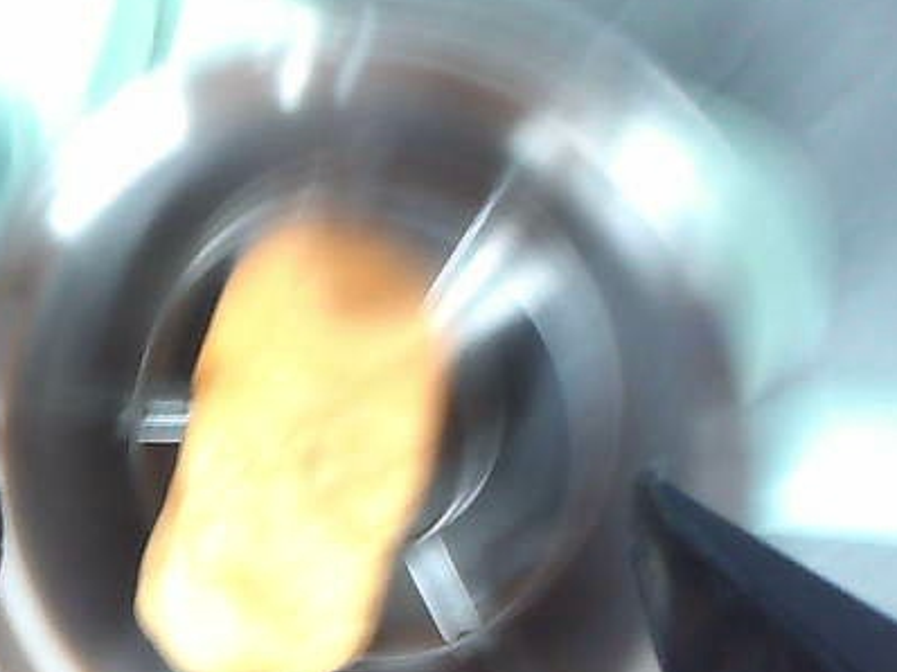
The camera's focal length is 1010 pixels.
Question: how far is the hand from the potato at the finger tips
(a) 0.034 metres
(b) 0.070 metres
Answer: (b) 0.070 metres

